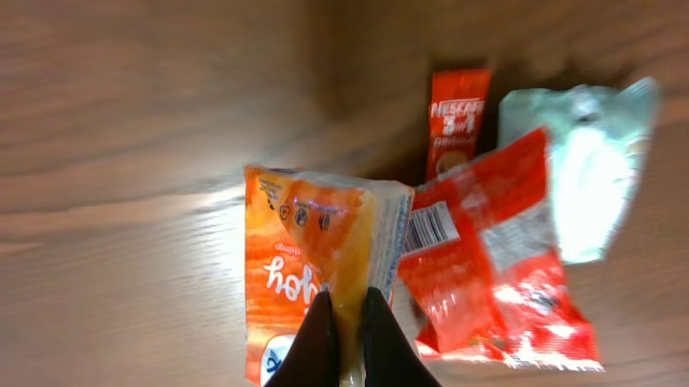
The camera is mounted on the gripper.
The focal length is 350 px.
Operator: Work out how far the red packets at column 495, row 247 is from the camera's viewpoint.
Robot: 17.0 cm.
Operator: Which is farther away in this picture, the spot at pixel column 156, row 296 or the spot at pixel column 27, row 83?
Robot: It's the spot at pixel column 156, row 296.
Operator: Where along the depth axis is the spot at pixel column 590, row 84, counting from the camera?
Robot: 19.5 cm, roughly.
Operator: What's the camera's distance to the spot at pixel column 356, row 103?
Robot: The camera is 19.2 cm from the spot at pixel column 356, row 103.
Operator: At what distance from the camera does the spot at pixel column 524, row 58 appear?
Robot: It's about 18.7 cm away.
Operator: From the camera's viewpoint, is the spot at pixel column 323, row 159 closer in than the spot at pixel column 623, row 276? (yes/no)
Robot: yes
